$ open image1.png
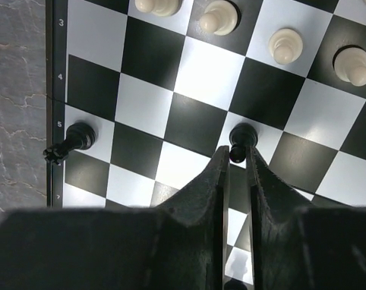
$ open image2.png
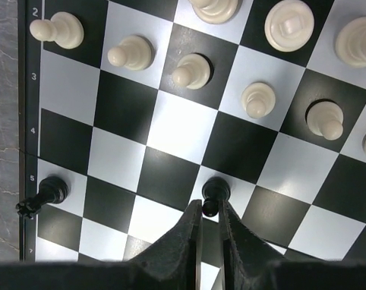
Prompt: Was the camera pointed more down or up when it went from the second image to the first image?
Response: Down.

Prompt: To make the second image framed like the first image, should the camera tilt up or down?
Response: Down.

